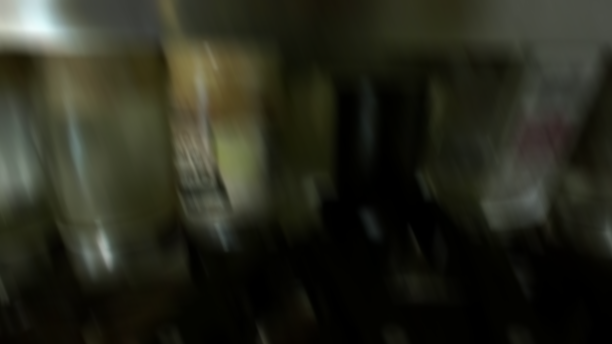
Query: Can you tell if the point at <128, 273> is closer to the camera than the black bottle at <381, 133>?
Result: no
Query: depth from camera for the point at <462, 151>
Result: Around 0.157m.
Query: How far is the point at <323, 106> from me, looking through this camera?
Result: Estimated at 0.173m.
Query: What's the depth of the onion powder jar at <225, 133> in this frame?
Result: The camera is 0.126m from the onion powder jar at <225, 133>.
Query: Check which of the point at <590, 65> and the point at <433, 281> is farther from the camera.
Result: The point at <433, 281>.
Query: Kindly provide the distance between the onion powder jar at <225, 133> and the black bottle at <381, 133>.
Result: The distance is about 0.057m.
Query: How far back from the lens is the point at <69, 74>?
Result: The depth is 0.114m.
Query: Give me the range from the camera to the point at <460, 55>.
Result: 0.155m from the camera.
